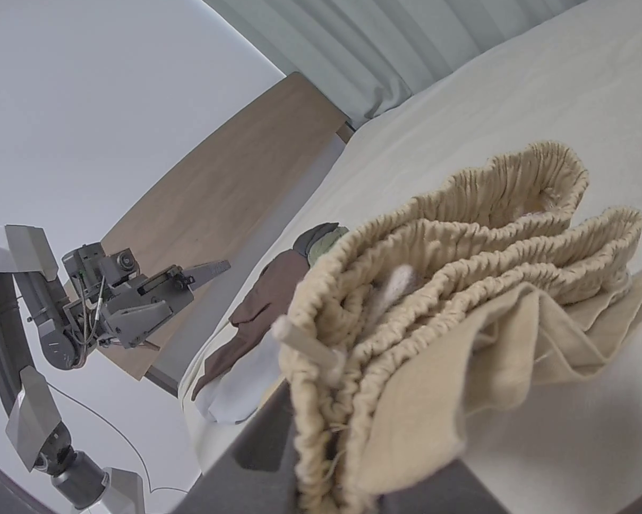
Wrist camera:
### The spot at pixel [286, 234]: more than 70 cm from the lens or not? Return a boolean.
true

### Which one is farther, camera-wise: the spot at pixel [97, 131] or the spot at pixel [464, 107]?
The spot at pixel [97, 131] is deeper.

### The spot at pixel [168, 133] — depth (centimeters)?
99.4 cm, roughly.

